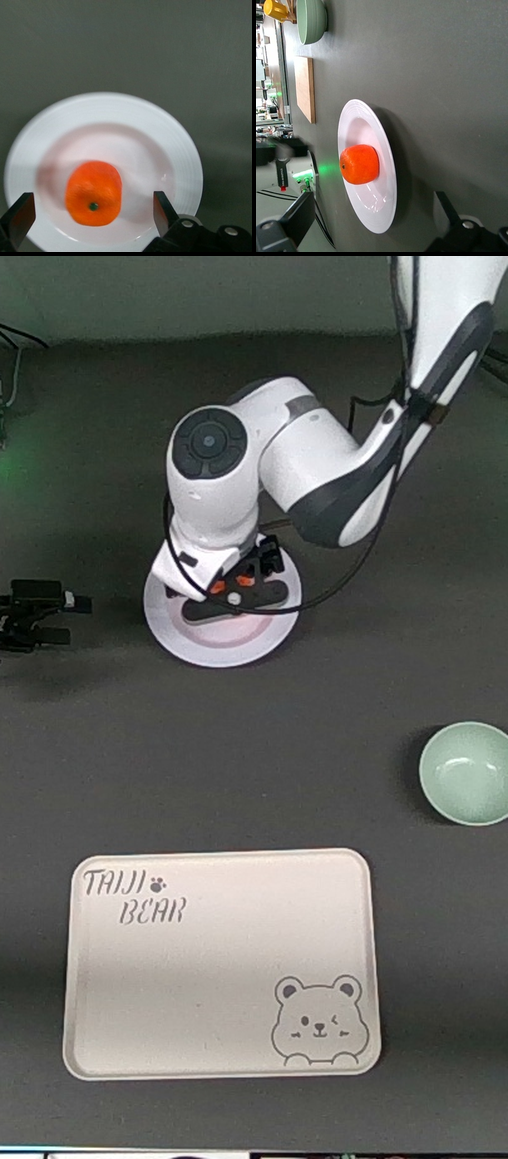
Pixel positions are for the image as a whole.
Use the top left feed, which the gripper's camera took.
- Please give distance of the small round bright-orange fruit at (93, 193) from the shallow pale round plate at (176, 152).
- Approx. 4.2in.
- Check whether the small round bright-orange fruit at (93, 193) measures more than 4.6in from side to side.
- No.
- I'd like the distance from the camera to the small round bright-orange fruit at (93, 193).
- Approx. 7.9in.
